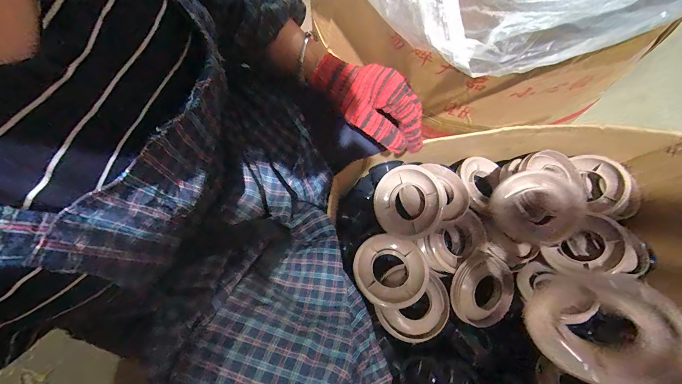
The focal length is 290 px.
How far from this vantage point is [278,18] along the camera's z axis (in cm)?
34.5

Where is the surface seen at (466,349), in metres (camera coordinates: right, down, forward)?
(0.212, 0.265, 0.488)

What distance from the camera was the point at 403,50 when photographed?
1.322ft

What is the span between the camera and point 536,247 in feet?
1.74

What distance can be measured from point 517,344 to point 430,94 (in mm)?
451

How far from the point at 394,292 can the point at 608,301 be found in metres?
0.27

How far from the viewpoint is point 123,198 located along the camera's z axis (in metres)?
0.20

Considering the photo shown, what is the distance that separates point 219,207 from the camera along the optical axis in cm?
38.2

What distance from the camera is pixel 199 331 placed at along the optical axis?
304 mm

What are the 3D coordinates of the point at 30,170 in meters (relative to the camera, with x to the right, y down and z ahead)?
(-0.158, -0.011, 0.147)

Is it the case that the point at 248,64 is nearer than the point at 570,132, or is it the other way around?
the point at 248,64

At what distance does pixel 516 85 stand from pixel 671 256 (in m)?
0.52

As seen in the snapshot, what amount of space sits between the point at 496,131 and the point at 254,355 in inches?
18.83

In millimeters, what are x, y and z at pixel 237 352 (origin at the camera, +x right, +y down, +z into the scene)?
(-109, 169, 307)

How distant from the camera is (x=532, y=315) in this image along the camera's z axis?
1.112 feet

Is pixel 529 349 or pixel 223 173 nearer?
pixel 223 173

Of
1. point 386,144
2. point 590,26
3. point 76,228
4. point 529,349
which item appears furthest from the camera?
point 529,349

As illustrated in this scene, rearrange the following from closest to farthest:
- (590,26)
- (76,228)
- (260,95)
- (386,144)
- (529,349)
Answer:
1. (76,228)
2. (590,26)
3. (386,144)
4. (260,95)
5. (529,349)

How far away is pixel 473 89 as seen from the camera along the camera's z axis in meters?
0.39

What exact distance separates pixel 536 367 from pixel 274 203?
50.1 cm

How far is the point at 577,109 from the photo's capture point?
1.653 feet

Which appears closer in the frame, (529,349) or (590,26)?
(590,26)

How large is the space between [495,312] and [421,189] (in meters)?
0.26
